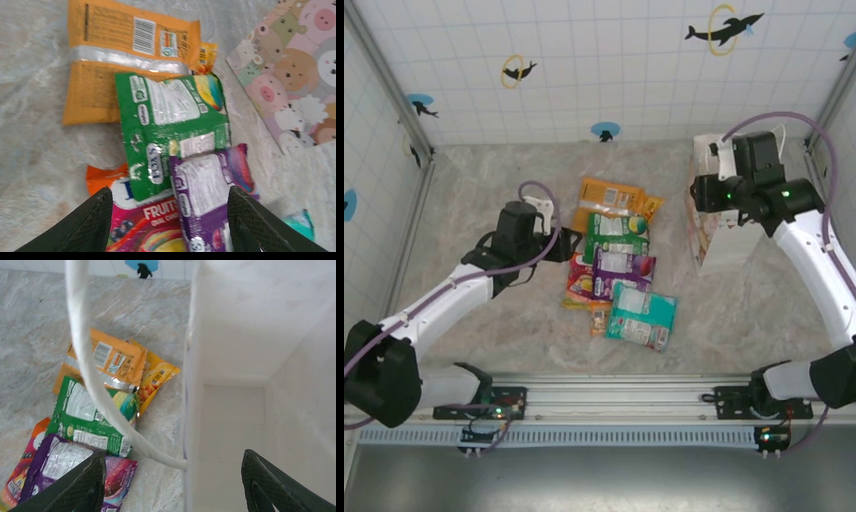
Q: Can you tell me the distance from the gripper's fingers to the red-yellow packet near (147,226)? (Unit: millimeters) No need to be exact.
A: 127 mm
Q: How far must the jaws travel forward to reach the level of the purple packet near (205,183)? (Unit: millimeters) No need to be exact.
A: 97 mm
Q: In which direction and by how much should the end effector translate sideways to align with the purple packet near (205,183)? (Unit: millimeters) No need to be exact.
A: 38 mm right
